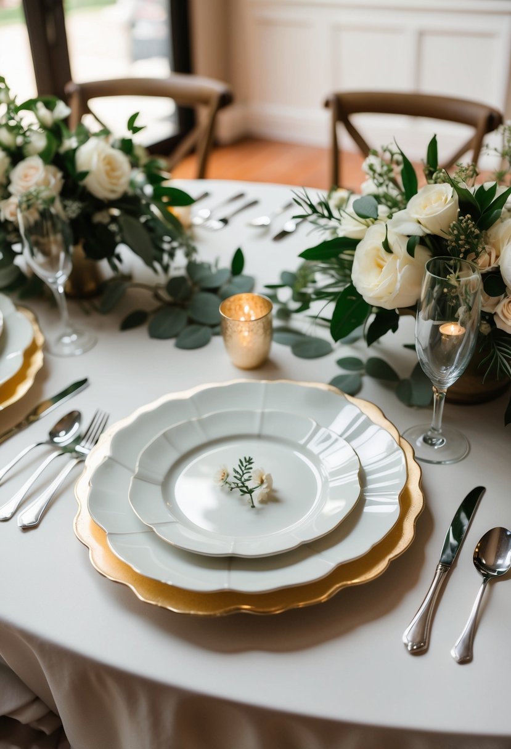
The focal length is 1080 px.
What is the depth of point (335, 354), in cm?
128.9
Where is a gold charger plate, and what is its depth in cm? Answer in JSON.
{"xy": [272, 599], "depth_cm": 94.3}
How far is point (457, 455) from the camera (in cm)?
110.9
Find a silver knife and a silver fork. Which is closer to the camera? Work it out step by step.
Silver knife: at (444, 567), depth ≈ 97.8 cm
Silver fork: at (78, 457), depth ≈ 112.8 cm
Depths: 97.8 < 112.8
Answer: silver knife
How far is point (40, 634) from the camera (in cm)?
93.6
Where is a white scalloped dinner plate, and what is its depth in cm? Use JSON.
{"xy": [256, 568], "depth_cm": 96.2}
